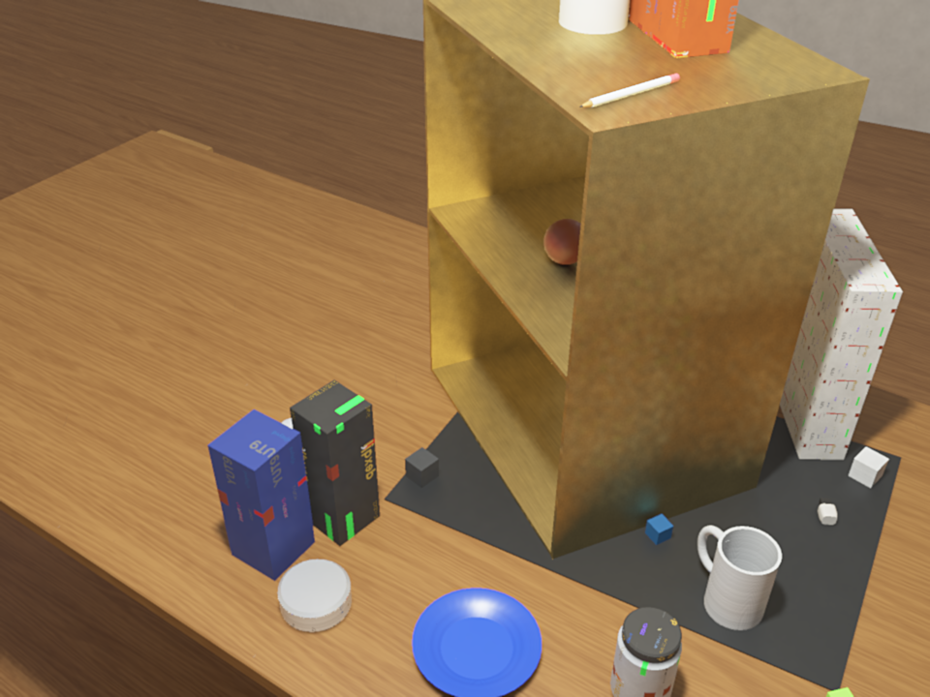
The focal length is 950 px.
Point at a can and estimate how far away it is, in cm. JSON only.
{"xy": [315, 595], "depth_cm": 110.4}
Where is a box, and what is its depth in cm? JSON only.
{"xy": [338, 460], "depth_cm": 112.4}
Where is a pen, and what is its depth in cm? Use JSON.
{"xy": [631, 91], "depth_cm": 89.6}
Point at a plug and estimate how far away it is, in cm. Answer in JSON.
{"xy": [826, 511], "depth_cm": 123.1}
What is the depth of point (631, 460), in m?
1.137
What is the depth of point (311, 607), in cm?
109.1
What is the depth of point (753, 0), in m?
3.716
